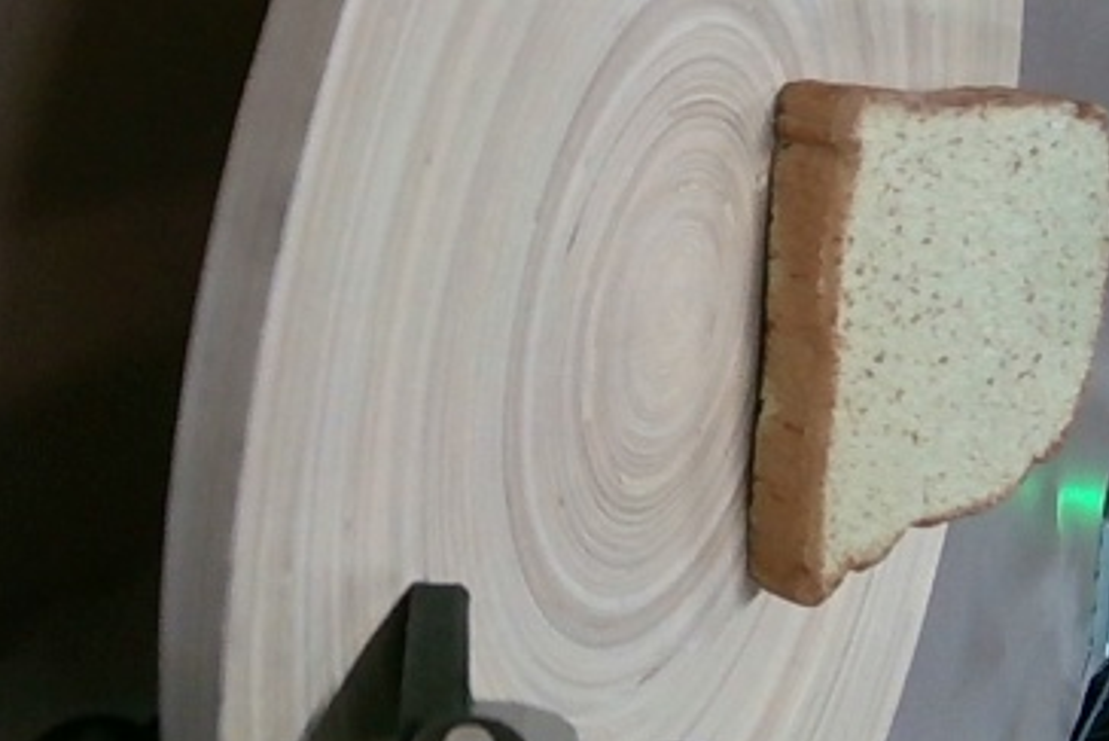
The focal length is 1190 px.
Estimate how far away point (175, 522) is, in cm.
9.1
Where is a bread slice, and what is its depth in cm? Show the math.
Location: (946, 221)
Edge pixels: (922, 521), (950, 92)
Apparent size = √((950 − 922)² + (521 − 92)²) = 430 px
Real size ≈ 10.1 cm
Distance = focal length × real size / apparent size = 1190 × 10.1 / 430 = 28.0 cm
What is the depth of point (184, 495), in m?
0.090
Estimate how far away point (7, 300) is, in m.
0.124
